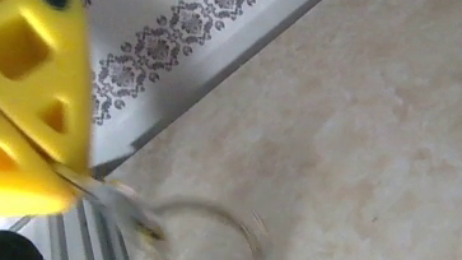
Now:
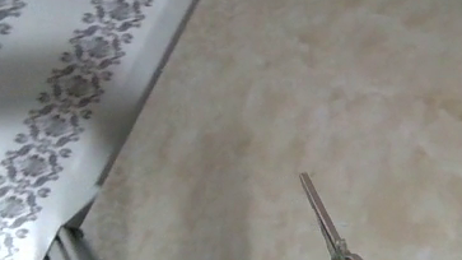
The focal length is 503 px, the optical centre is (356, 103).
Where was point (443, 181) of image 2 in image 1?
out of view
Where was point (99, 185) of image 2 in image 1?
[136, 147]
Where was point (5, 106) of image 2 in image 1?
[91, 41]
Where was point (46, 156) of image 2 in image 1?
[102, 99]
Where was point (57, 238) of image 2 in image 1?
hidden
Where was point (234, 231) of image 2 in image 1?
[273, 243]
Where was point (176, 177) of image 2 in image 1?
[224, 169]
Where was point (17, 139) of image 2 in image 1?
hidden
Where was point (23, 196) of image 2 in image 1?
hidden
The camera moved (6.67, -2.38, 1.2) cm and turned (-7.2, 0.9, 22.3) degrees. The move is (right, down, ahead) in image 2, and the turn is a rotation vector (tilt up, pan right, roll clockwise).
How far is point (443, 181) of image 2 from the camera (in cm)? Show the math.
Match in image 1: out of view, so can't triangulate
Depth ≈ 30.9 cm
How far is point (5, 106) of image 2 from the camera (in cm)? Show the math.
Match in image 1: (91, 41)
Lens distortion: too large to triangulate
Depth ≈ 62.8 cm
